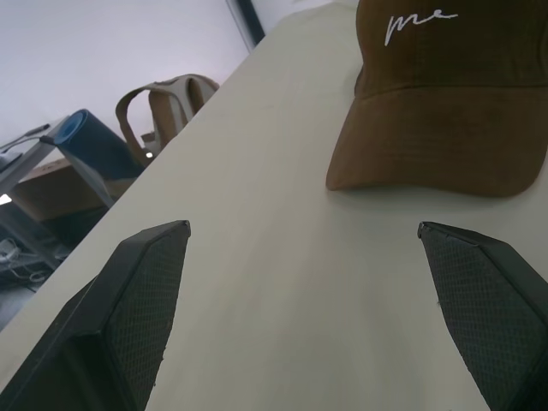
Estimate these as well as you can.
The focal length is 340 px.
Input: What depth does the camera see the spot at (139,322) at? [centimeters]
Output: ~6.7 centimeters
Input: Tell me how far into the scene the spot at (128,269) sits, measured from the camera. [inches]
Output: ~2.6 inches
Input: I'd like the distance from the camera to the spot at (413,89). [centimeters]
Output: ~24.1 centimeters
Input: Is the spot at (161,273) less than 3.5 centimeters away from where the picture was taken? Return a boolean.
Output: False
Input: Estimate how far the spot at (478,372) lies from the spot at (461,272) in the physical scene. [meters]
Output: ~0.022 meters
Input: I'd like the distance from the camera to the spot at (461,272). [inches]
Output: ~3.2 inches
